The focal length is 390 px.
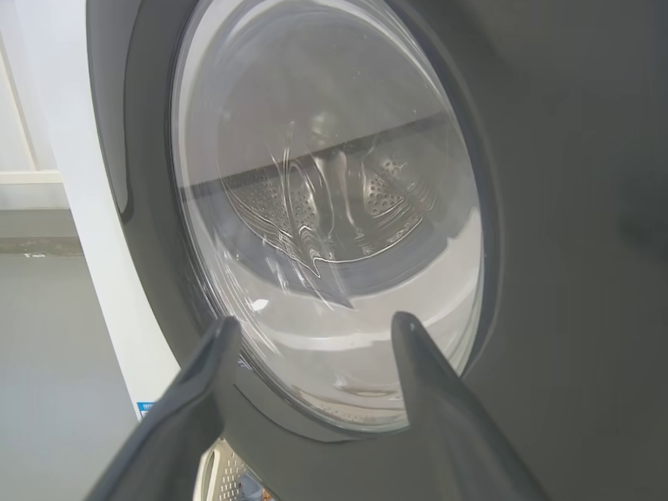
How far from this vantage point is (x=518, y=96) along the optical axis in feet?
0.424

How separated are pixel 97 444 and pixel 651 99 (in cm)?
78.1

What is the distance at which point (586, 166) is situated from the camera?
12.2 cm

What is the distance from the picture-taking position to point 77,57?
1.111 feet

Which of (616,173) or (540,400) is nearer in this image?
(616,173)

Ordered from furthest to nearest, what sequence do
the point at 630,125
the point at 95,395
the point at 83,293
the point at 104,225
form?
the point at 83,293 > the point at 95,395 > the point at 104,225 > the point at 630,125

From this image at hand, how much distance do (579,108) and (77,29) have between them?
0.389 m

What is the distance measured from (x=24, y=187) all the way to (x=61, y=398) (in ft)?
2.694

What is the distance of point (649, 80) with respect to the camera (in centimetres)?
10.5

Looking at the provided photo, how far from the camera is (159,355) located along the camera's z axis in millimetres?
509

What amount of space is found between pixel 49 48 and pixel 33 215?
1136 millimetres

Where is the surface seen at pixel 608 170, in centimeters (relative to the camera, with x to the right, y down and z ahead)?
(8.2, -2.4, 11.8)

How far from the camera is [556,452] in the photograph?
0.496 feet

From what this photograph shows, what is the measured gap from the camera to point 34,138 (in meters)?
1.082

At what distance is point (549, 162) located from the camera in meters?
0.130

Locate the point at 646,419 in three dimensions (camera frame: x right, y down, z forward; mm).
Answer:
(105, 57, 130)

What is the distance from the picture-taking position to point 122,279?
453 mm

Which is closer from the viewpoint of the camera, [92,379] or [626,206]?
[626,206]

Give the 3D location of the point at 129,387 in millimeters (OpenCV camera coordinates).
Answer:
(-281, 189, 532)

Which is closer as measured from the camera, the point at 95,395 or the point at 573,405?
the point at 573,405

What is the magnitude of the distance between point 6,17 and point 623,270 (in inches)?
52.85

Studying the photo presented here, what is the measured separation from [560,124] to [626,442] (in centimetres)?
11.2

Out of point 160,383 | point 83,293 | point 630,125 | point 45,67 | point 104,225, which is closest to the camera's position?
point 630,125
